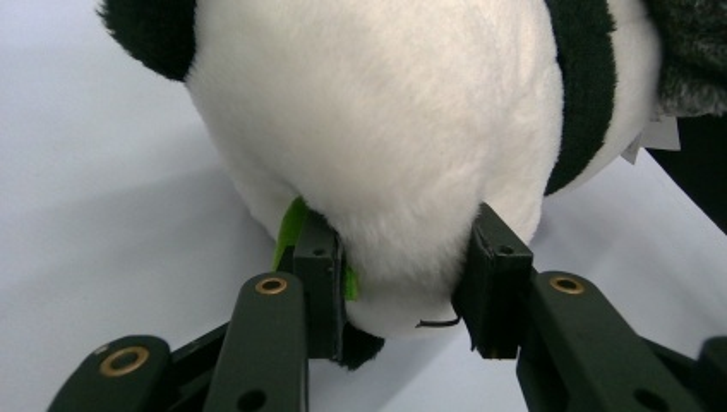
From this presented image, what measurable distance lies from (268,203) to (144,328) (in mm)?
59

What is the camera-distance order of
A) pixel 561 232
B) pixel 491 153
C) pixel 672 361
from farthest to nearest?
pixel 561 232, pixel 491 153, pixel 672 361

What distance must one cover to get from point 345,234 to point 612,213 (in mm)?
313

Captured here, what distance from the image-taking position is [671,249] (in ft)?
1.091

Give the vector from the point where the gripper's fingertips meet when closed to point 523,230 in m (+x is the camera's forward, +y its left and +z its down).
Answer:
(0.005, -0.042, 0.000)

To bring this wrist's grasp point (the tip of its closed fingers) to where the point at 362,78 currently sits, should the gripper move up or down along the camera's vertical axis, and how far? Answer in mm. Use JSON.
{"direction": "up", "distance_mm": 32}

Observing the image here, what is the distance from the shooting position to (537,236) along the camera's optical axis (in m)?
0.246

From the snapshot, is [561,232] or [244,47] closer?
[244,47]

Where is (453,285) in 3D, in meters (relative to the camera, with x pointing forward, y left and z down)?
(0.093, -0.022, 0.020)

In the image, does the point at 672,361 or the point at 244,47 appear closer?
the point at 672,361

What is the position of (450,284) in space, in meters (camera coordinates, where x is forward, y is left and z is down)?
(0.093, -0.022, 0.019)

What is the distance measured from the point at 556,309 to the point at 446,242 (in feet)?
0.096

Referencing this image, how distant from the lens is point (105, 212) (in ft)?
0.431

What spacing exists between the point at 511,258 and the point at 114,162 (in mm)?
144

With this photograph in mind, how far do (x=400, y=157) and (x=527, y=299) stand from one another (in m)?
0.038

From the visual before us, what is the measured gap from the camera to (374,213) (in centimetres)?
8.3

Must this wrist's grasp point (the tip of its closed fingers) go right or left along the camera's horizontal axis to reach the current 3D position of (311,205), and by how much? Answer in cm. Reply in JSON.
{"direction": "left", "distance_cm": 2.2}

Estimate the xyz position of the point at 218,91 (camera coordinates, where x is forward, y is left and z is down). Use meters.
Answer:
(0.081, 0.032, -0.025)

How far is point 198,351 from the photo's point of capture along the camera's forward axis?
65 millimetres

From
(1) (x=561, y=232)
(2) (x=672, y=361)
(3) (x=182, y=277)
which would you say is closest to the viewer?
(2) (x=672, y=361)

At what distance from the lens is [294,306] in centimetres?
6.6

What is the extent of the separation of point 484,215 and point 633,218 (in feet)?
1.037

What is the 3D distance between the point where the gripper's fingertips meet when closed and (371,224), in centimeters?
3.0

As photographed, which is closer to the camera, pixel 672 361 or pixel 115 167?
pixel 672 361

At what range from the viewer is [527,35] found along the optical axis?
108mm

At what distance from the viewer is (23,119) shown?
133 mm

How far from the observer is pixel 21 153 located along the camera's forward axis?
5.01 inches
